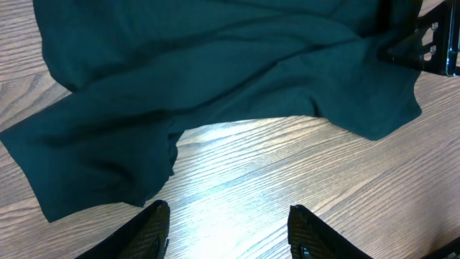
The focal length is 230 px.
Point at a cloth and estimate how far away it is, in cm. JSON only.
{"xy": [171, 65], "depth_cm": 26.7}
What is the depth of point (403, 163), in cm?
39.3
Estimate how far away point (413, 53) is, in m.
0.285
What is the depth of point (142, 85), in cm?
26.1
